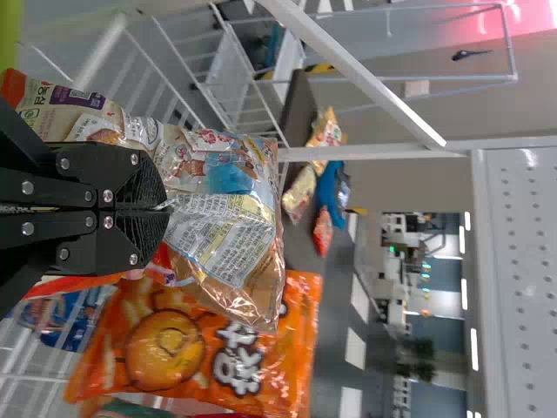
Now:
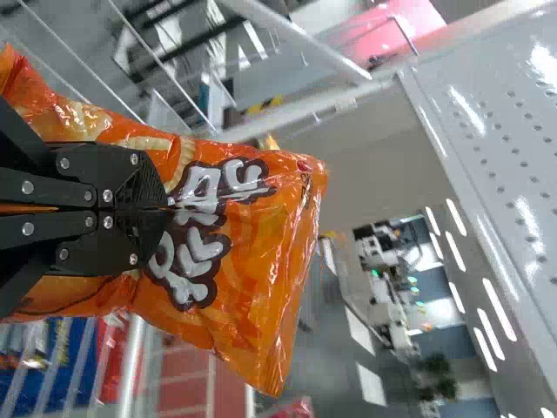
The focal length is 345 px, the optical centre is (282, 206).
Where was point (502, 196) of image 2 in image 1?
[519, 316]
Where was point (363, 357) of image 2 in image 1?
[355, 322]
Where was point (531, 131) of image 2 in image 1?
out of view
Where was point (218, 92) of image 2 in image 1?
[291, 42]
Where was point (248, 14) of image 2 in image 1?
[350, 75]
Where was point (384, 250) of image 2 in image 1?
[408, 230]
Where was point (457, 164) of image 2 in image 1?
[492, 269]
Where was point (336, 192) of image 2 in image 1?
[379, 175]
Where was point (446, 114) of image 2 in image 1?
[500, 214]
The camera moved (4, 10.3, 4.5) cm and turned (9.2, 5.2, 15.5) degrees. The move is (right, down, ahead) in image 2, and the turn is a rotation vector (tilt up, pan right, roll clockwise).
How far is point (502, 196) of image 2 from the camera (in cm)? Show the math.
In image 1: (519, 316)
Lens distortion: small
Corrected for the turn = (519, 316) rotated by (-9.2, -5.2, -15.5) degrees = (513, 307)
Disparity in y = 307 - 196 = 111 px
Pixels from centre = 307 - 206 = 101 px
Depth = (focal length · move down - pixels from centre · move ahead) / disparity = (345 · 10.3 - 101 · 4.5) / 111 = (3553.5 - 454.5) / 111 = 3099 / 111 = 27.9 cm
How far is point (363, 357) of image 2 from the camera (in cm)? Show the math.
In image 1: (355, 322)
Lens distortion: small
Corrected for the turn = (355, 322) rotated by (-9.2, -5.2, -15.5) degrees = (364, 363)
Disparity in y = 363 - 357 = 6 px, too small to triangulate
Estimated depth ≈ 598.0 cm
